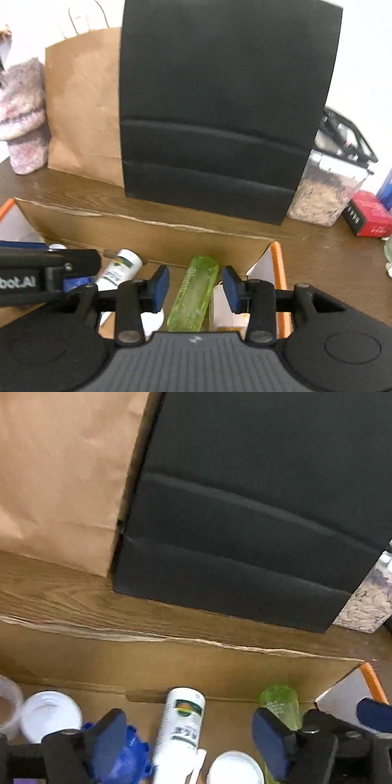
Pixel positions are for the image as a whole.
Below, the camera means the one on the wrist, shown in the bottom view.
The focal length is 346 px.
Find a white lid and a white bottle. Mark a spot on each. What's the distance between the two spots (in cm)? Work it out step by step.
White lid: pixel (235, 778), depth ~ 22.6 cm
White bottle: pixel (181, 739), depth ~ 22.4 cm
Difference across the image ~ 4.9 cm
Depth difference = 22.6 - 22.4 = 0.2 cm
Distance = sqrt(difference across the image**2 + depth difference**2) = sqrt(4.9**2 + 0.2**2) = 4.9 cm
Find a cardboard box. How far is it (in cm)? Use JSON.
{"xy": [146, 655], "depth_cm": 23.0}
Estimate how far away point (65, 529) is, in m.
0.31
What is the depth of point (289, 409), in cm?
21.8
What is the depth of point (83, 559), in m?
0.33
